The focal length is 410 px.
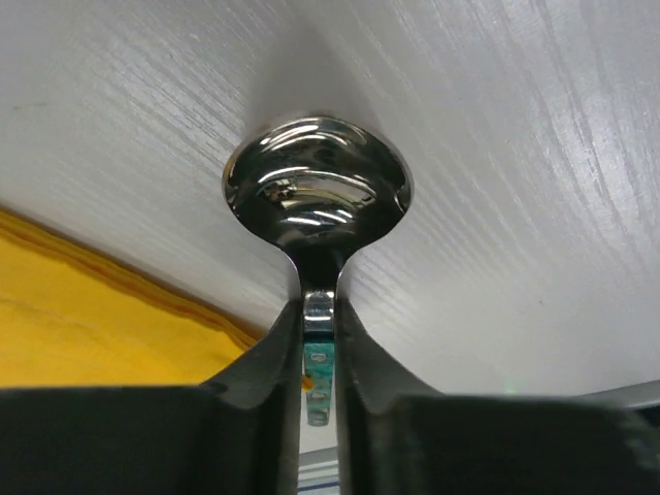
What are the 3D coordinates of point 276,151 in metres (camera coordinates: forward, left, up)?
(0.092, 0.012, 0.023)

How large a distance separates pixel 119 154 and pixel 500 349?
159 mm

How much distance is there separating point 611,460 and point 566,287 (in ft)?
0.396

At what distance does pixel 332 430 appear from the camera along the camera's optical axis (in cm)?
26.4

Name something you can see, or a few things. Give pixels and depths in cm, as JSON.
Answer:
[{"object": "shiny steel green-handled spoon", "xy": [318, 186], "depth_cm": 9.7}]

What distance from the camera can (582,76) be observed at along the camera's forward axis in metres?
0.079

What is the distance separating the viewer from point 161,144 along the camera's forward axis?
0.092m

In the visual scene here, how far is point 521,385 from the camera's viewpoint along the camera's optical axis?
0.670 ft

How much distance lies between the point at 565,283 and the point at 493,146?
69 mm

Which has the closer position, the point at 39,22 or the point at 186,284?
the point at 39,22

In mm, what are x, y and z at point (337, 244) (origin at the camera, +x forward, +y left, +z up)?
(110, -2, 2)

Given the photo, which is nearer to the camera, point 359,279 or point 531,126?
point 531,126

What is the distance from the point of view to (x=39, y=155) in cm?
9.4

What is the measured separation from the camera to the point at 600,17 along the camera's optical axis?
2.80 inches

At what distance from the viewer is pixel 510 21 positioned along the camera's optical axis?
0.235 ft

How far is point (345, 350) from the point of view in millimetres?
96
